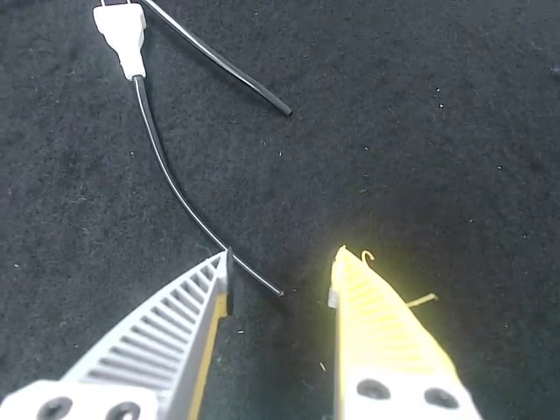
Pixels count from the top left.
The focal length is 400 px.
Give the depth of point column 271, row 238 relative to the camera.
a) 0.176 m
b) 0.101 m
a)
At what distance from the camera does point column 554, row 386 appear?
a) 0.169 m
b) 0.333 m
a)
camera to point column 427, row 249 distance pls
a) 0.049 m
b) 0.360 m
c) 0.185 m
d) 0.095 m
c)
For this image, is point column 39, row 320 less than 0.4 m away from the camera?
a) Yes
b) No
a)
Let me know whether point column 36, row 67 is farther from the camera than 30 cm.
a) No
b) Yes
a)
